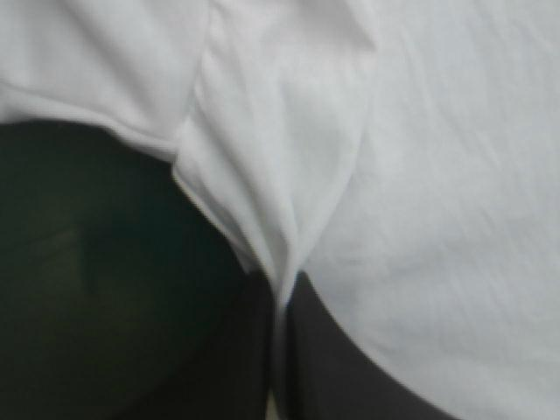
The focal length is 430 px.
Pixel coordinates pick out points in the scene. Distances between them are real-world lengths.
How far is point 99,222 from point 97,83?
0.125ft

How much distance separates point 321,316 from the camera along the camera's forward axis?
0.091 meters

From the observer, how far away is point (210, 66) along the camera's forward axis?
121 millimetres

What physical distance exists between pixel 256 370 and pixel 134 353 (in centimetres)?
6.8

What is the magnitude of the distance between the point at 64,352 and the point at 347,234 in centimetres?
8.9

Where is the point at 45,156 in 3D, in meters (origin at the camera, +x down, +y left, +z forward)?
(-0.009, 0.063, 0.119)

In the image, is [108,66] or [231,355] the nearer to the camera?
[231,355]

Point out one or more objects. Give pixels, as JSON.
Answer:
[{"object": "T-shirt", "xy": [437, 175]}]

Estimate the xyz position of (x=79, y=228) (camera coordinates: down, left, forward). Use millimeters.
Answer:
(11, 55, 120)

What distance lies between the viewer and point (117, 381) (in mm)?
127

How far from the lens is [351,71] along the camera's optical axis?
0.424ft

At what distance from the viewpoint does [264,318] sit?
91 mm

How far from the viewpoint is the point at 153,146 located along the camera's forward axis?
12.2 cm

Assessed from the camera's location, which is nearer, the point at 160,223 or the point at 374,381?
the point at 374,381

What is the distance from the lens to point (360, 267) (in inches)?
5.22

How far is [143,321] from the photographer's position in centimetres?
12.5

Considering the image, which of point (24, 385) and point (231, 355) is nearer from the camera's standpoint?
point (231, 355)
